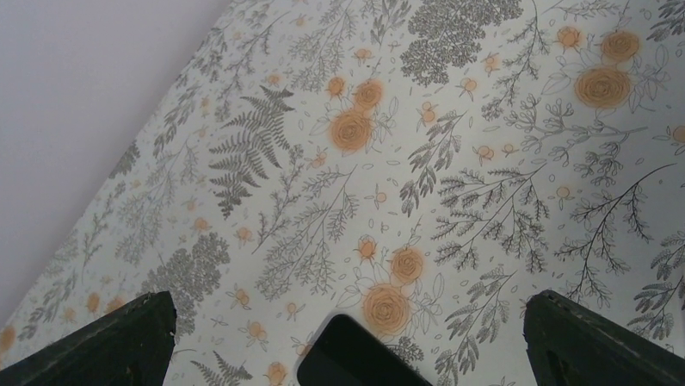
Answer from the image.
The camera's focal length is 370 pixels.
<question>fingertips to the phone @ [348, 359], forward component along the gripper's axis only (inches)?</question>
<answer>5.6 in in the pointing direction.</answer>
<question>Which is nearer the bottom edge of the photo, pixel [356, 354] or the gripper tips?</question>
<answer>Pixel [356, 354] is nearer the bottom of the photo than the gripper tips.</answer>
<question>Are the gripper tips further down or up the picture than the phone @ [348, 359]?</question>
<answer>In the picture, the gripper tips appear further up.</answer>
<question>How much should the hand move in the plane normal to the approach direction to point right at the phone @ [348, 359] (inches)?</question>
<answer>You'd move 0.1 in right and 7.6 in down.</answer>
